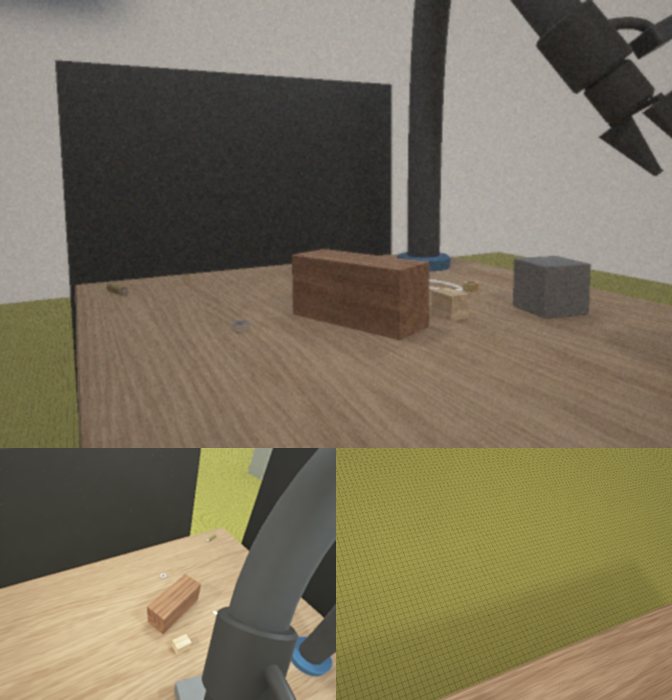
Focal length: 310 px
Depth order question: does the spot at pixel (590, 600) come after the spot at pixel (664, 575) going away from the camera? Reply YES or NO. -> NO
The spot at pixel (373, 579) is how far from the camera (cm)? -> 124
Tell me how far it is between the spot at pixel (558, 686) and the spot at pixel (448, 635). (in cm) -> 97
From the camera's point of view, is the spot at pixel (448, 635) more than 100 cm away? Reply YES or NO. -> YES
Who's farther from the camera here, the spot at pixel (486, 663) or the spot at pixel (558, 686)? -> spot at pixel (486, 663)
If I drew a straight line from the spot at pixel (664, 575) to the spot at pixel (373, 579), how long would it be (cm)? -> 163
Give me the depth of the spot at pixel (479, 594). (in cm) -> 141
